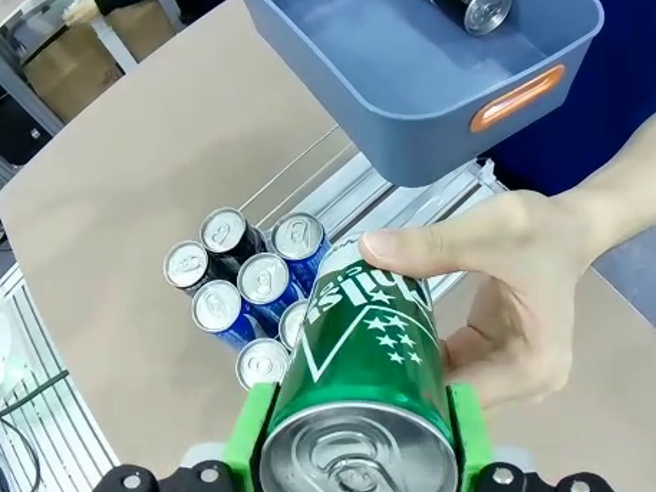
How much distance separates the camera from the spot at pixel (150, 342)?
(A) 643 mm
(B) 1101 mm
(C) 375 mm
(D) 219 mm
A
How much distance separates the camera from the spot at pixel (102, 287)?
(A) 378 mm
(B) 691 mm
B
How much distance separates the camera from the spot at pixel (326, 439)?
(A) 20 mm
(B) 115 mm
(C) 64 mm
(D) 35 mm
B
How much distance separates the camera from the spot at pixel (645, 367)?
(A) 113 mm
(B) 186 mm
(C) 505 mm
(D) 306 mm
C
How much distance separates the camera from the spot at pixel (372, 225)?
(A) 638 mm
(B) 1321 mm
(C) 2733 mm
A
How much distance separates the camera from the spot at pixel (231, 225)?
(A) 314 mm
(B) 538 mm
B
